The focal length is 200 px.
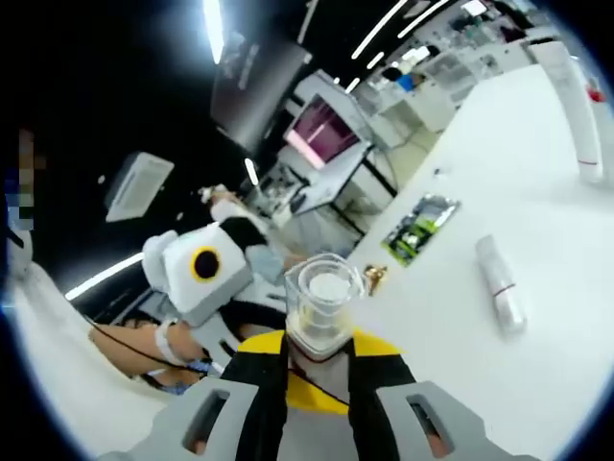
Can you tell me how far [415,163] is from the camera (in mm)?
2199

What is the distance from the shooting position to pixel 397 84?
2.094m

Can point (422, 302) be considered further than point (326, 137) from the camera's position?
No

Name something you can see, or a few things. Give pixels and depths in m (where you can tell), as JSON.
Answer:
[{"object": "silver tube", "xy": [500, 297]}, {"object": "clear cap", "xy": [323, 298]}, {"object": "green sachet", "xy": [419, 229], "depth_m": 0.341}]

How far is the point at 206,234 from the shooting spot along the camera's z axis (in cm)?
14.1

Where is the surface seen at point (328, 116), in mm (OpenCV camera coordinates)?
(28, -394, 567)

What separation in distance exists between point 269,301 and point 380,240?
12.84 inches

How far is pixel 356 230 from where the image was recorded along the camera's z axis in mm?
1687

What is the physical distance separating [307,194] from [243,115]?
432 millimetres

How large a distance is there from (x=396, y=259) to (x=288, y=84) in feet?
1.818

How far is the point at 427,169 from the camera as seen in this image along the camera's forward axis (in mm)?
461

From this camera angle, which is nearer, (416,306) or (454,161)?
(416,306)

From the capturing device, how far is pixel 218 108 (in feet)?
2.271

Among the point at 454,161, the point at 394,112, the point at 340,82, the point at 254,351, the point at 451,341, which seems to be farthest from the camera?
the point at 340,82

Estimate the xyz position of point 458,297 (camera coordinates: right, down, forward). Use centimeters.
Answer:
(16.9, 7.0, 20.0)

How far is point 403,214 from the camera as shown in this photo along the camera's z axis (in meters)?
0.421

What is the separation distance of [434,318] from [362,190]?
5.833ft

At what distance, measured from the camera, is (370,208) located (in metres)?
2.019
